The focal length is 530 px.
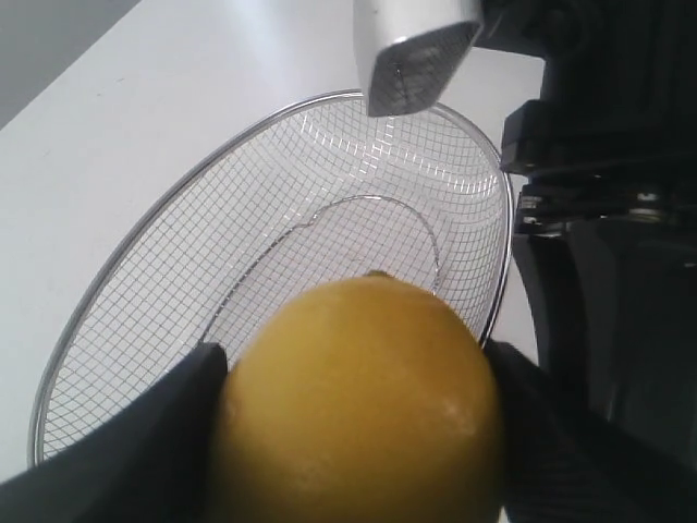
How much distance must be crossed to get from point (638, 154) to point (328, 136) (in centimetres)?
25.6

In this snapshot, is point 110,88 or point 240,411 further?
point 110,88

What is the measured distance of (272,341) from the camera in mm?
100

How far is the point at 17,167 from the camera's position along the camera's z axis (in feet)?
1.651

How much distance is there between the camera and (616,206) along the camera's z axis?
0.120 metres

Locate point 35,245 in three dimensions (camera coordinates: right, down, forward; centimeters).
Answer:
(-25.4, 0.7, 44.2)

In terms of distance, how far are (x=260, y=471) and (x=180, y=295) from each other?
28.2 centimetres

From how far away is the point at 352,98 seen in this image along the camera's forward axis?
1.137ft

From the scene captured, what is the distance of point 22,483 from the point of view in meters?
0.067

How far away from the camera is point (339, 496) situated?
0.082m

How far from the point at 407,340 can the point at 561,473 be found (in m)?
0.030

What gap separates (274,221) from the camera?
1.235ft

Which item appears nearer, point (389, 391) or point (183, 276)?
point (389, 391)

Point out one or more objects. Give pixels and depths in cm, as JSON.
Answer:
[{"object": "lemon", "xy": [359, 403], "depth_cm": 8.6}, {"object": "basket", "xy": [164, 282], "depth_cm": 34.8}]

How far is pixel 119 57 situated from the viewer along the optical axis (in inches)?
22.32

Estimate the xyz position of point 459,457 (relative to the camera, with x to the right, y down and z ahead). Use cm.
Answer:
(1.8, 3.6, 8.8)

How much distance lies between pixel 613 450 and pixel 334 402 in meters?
0.041
